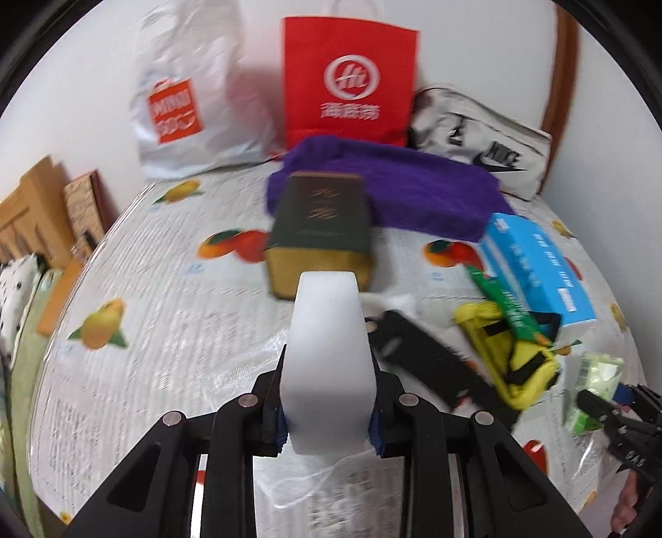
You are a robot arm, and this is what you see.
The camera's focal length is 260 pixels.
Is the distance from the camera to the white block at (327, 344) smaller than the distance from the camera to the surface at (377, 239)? yes
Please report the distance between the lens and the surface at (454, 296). The distance from the camera to the surface at (454, 296) is 229 mm.
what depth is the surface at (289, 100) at Seen from the camera, the surface at (289, 100) lies at a depth of 345 mm.
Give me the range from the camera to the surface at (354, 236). The camera is separated from the surface at (354, 236) by 179 mm.
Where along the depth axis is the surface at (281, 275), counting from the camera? Looking through the camera, the surface at (281, 275) is about 192 mm away.
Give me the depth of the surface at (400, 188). Relative to the camera, the surface at (400, 188) sits at a depth of 350 mm.
